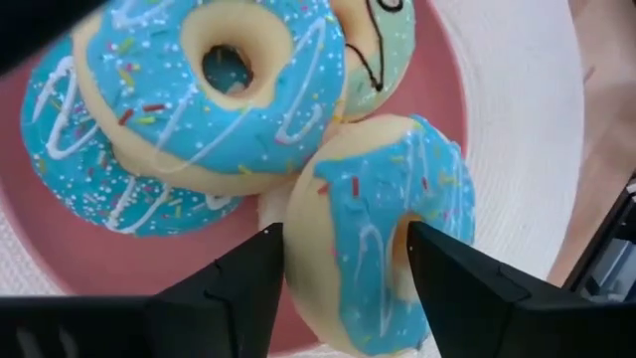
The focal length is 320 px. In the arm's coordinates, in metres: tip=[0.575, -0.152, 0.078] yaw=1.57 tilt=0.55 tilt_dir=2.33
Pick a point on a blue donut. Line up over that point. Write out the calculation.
Blue donut: at (373, 234)
Spot straight below the gripper: (350, 238)
Gap right in the picture ≈ -0.002 m
Gap up in the picture ≈ 0.003 m
Picture right, in the arm's axes = (cos(yaw), sin(yaw)) = (cos(1.57), sin(1.57)) = (0.001, 1.000)
Picture up, in the arm's axes = (-sin(yaw), cos(yaw)) = (-1.000, 0.001)
Move = gap right × picture right + gap up × picture up = -0.002 × (0.001, 1.000) + 0.003 × (-1.000, 0.001) = (-0.003, -0.002) m
Goal = tip + move = (0.575, -0.152) + (-0.003, -0.002) = (0.572, -0.154) m
Length of the move = √((-0.003)² + (-0.002)²) = 0.004 m
Lined up already (within 0.02 m)? 0.004 < 0.02, so yes
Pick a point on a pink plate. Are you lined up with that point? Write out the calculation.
Pink plate: at (118, 264)
Spot straight below the gripper: (350, 238)
Gap right in the picture ≈ -0.076 m
Gap up in the picture ≈ -0.013 m
Picture right, in the arm's axes = (cos(yaw), sin(yaw)) = (cos(1.57), sin(1.57)) = (0.001, 1.000)
Picture up, in the arm's axes = (-sin(yaw), cos(yaw)) = (-1.000, 0.001)
Move = gap right × picture right + gap up × picture up = -0.076 × (0.001, 1.000) + (-0.013) × (-1.000, 0.001) = (0.013, -0.076) m
Goal = tip + move = (0.575, -0.152) + (0.013, -0.076) = (0.588, -0.228) m
Length of the move = √(0.013² + (-0.076)²) = 0.077 m
Lined up (within 0.02 m)? 0.077 ≥ 0.02, so no
